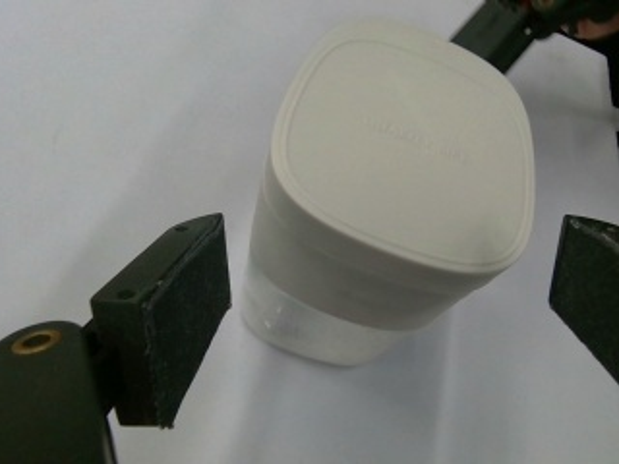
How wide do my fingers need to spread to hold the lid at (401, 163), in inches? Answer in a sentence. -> In reality, the lid at (401, 163) is 3.0 in wide.
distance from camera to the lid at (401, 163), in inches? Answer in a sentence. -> From the viewpoint of this photo, the lid at (401, 163) is 4.4 in away.
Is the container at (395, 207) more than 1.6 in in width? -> yes
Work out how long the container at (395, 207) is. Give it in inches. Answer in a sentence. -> The length of the container at (395, 207) is about 5.2 in.
